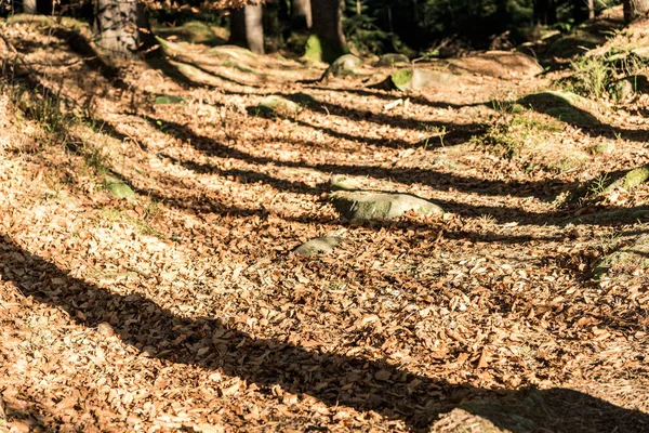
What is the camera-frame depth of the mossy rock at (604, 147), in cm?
995.3
